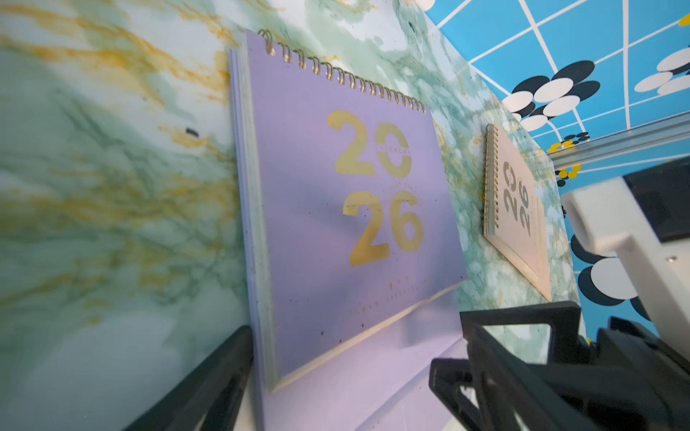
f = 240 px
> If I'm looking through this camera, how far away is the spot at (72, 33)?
Its depth is about 8.2cm.
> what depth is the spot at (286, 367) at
Estimated at 9.6cm.
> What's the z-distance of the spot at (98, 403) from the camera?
Roughly 7.2cm.
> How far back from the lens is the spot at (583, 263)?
56.6cm, roughly.
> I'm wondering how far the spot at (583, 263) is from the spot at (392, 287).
Around 66.8cm.
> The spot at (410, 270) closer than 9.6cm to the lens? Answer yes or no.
No
